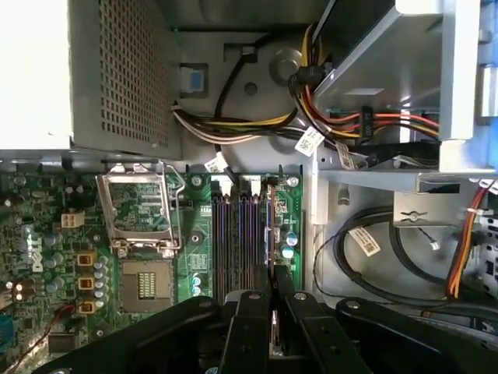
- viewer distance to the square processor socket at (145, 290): 23.6 centimetres.
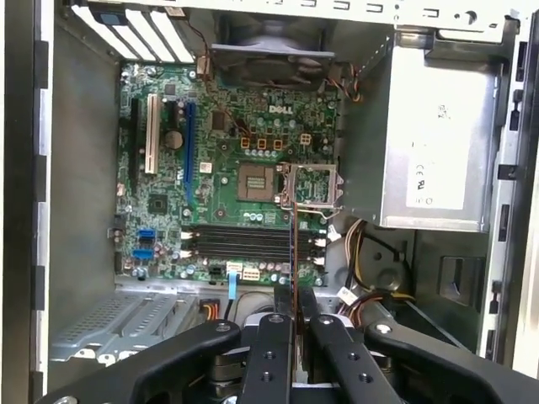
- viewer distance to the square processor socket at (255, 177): 38.1 centimetres.
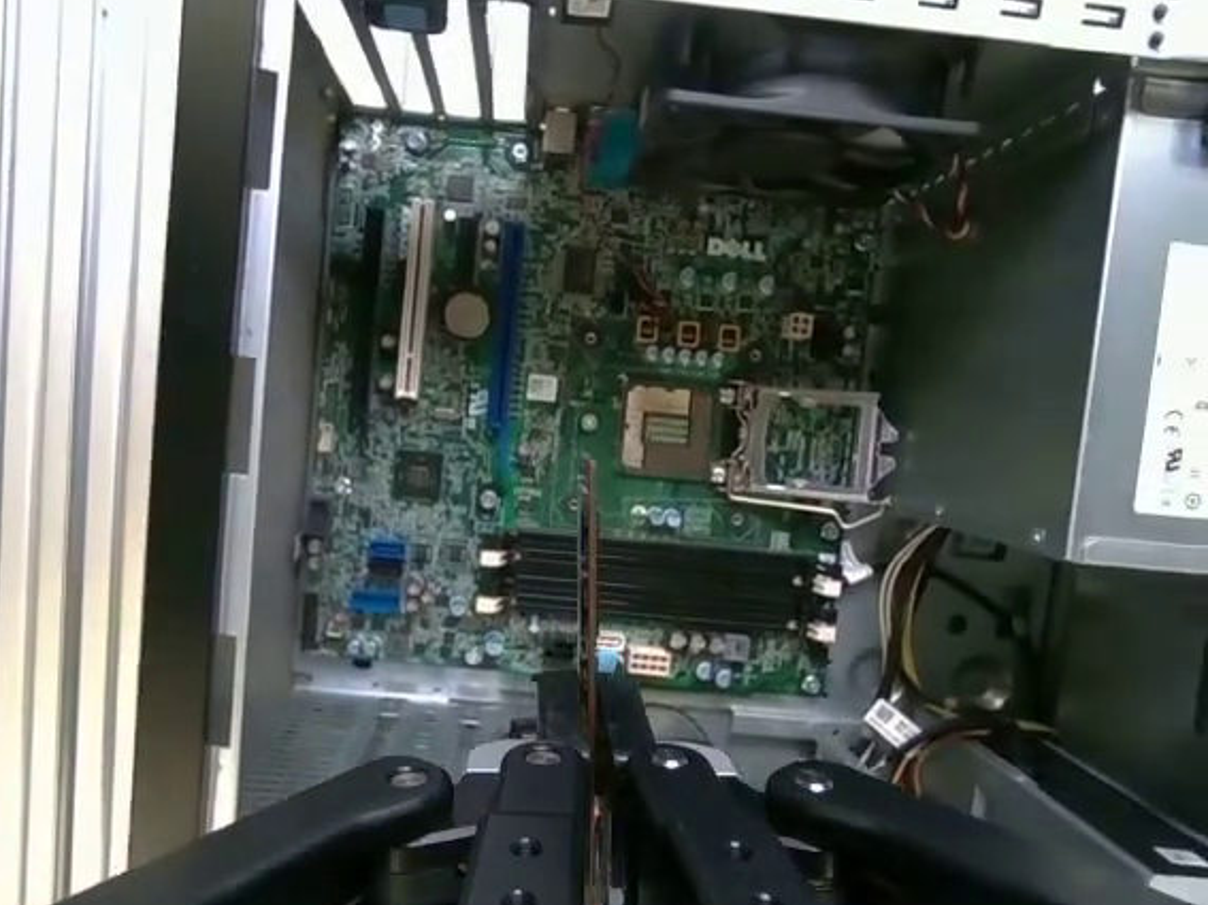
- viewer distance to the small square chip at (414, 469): 38.4 centimetres.
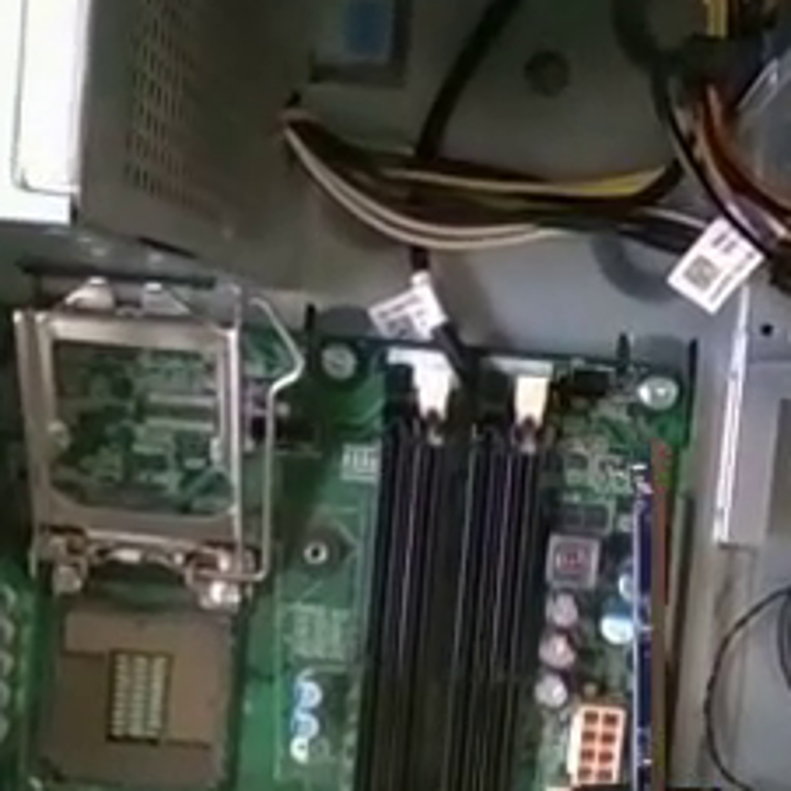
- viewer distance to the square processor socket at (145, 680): 31.5 centimetres.
